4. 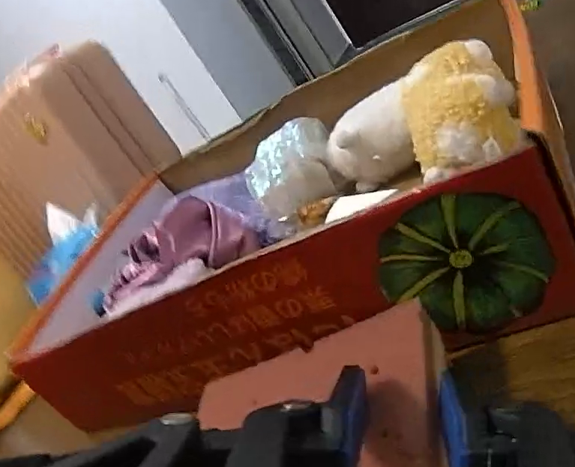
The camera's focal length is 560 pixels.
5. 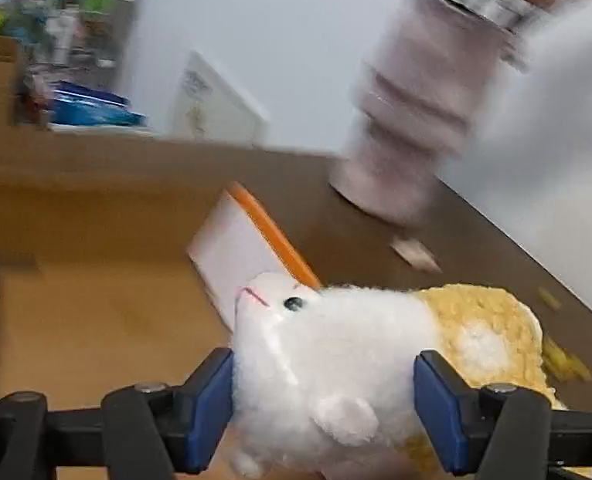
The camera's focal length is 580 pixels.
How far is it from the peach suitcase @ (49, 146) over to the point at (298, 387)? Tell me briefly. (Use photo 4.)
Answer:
Best guess: 50.6 centimetres.
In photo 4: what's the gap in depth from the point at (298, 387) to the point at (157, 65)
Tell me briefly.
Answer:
Roughly 266.4 centimetres.
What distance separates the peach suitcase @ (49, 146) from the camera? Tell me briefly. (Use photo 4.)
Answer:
Roughly 57.0 centimetres from the viewpoint.
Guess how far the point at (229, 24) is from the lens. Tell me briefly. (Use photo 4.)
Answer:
Depth: 315.8 centimetres.
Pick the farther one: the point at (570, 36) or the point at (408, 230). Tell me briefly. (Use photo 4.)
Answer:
The point at (570, 36) is more distant.
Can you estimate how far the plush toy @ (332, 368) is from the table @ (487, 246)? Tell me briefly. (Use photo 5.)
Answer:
Approximately 56.2 centimetres.
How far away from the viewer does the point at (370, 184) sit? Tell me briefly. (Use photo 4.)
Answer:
33.9 centimetres, roughly.
